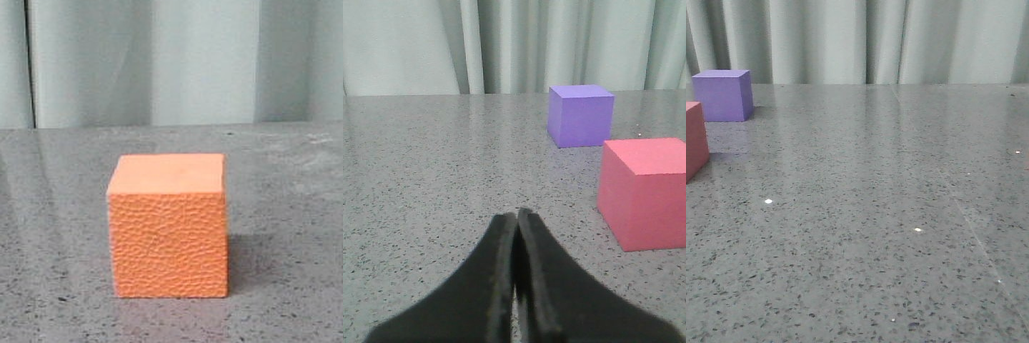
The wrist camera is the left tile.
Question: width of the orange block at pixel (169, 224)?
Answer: 5.9 centimetres

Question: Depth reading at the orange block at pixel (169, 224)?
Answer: 31.0 centimetres

